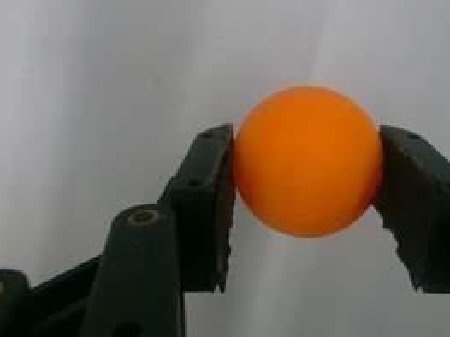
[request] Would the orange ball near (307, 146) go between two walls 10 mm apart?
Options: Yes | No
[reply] No
